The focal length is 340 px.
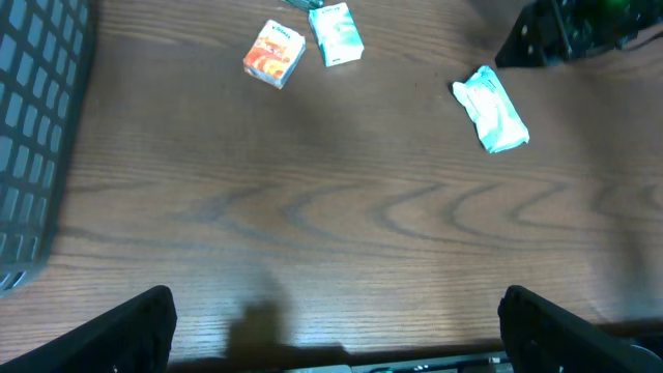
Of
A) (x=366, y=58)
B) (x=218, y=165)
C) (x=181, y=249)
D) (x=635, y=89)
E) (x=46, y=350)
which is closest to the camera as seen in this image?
(x=46, y=350)

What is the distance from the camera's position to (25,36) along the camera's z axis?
0.28 metres

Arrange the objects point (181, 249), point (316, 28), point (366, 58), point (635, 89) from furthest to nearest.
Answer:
point (635, 89) > point (366, 58) > point (316, 28) > point (181, 249)

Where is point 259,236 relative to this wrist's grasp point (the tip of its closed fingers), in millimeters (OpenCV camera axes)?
(-86, 24, 300)

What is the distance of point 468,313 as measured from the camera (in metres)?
0.42

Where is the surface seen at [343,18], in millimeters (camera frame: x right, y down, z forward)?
(13, -222, 440)

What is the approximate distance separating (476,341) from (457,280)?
0.08m

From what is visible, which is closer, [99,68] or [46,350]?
[46,350]

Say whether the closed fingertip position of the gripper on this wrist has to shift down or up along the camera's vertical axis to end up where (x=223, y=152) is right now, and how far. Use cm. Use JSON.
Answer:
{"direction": "up", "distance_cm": 7.6}

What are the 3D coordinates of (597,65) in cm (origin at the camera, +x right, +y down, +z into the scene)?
(43.5, -20.1, 54.9)

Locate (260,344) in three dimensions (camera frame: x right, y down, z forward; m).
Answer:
(-0.081, 0.175, 0.372)

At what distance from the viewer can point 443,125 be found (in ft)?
1.55

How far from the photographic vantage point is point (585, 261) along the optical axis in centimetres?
46.9

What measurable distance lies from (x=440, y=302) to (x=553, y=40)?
1.023 ft

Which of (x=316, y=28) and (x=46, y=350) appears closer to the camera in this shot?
(x=46, y=350)

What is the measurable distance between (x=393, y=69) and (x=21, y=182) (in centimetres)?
43.3

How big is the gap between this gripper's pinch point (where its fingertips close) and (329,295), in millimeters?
316

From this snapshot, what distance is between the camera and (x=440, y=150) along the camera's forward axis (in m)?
0.46

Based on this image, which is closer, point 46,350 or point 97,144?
point 46,350

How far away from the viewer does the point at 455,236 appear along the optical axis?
1.446ft

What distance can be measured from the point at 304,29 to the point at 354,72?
9.1 centimetres

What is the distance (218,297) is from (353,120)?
27.3 cm

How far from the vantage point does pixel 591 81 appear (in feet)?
1.77

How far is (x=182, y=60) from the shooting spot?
1.382ft

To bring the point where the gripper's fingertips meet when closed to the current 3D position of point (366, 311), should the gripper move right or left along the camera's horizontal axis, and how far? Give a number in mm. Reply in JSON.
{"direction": "right", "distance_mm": 40}

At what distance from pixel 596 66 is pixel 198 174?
0.64 meters

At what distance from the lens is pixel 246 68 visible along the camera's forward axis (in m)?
0.43
